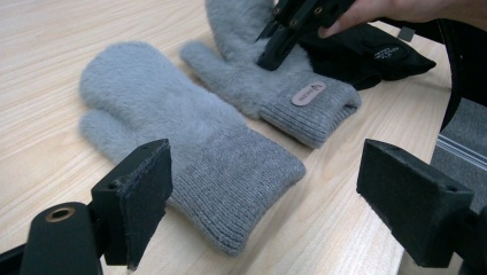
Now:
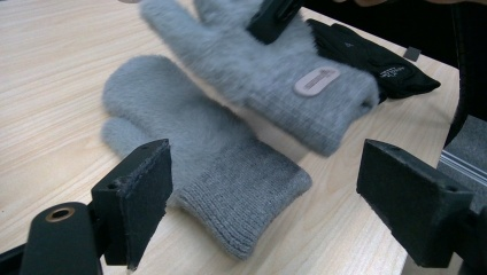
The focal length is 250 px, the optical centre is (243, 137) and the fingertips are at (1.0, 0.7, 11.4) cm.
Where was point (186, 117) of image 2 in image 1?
[169, 106]
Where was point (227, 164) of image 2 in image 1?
[215, 155]
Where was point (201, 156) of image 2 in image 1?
[186, 147]
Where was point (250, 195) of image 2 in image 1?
[240, 187]
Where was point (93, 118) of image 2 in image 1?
[70, 112]
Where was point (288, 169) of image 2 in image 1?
[279, 157]
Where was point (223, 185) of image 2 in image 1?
[210, 177]
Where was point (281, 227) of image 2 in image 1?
[275, 219]
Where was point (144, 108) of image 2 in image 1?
[123, 98]
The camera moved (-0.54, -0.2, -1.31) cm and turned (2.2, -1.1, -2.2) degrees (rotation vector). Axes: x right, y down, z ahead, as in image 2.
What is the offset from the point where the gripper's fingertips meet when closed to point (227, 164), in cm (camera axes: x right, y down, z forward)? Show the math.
Match in image 1: (215, 155)
Lens distortion: small
Corrected for the turn = (215, 155) rotated by (-2.2, 1.1, 2.2) degrees = (219, 164)
Disparity in x = 219 - 227 = -8 px, too small to triangulate
Depth ~ 18.6 cm
Right of the camera = (x - centre x) * depth / focal length = (227 - 243) * 18.6 / 250 = -1.2 cm
Down from the camera = (y - centre y) * depth / focal length = (164 - 137) * 18.6 / 250 = 2.0 cm
From the fingertips = (right, down, depth) - fingertips = (-1.2, 2.0, 18.6) - (1.0, 0.7, 11.4) = (-2.2, 1.3, 7.2) cm
Would closing now pinch that exact spot? no
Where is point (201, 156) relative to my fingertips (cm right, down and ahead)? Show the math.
Match in image 1: (186, 147)
Lens distortion: small
Corrected for the turn = (186, 147) rotated by (-2.2, 1.1, 2.2) degrees = (190, 154)
Disparity in x = 190 - 201 = -11 px
Pixels from centre = 190 - 243 = -53 px
Depth = (focal length * move right - pixels from centre * move ahead) / disparity = (250 * (-0.54) - (-53) * (-1.31)) / (-11) = (-135 - 69.43) / (-11) = -204.43 / (-11) = 18.6 cm
Right of the camera = (x - centre x) * depth / focal length = (201 - 243) * 18.6 / 250 = -3.1 cm
Down from the camera = (y - centre y) * depth / focal length = (156 - 137) * 18.6 / 250 = 1.4 cm
From the fingertips = (right, down, depth) - fingertips = (-3.1, 1.4, 18.6) - (1.0, 0.7, 11.4) = (-4.1, 0.7, 7.2) cm
Would closing now pinch that exact spot? no
